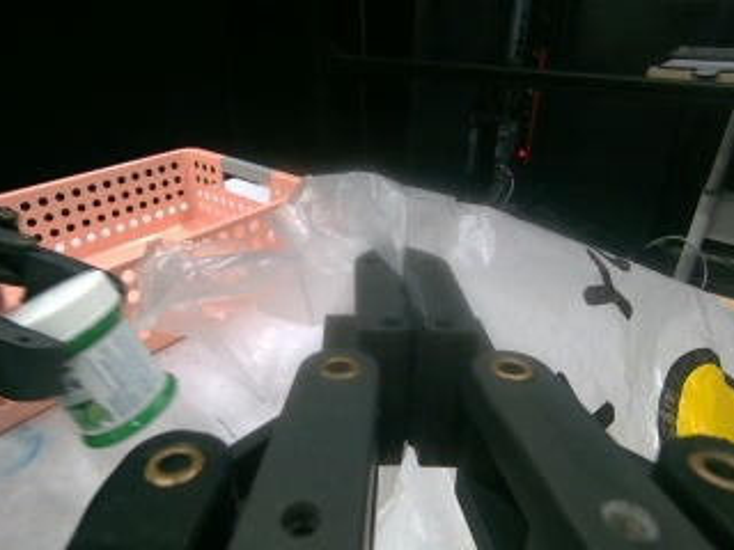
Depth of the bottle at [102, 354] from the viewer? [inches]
6.6 inches
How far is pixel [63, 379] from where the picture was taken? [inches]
6.4 inches
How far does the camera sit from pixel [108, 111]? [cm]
108.3 centimetres
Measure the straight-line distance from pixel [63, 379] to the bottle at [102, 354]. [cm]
1.4 centimetres
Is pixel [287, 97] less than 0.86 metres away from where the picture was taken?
no
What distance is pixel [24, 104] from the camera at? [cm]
93.2 centimetres
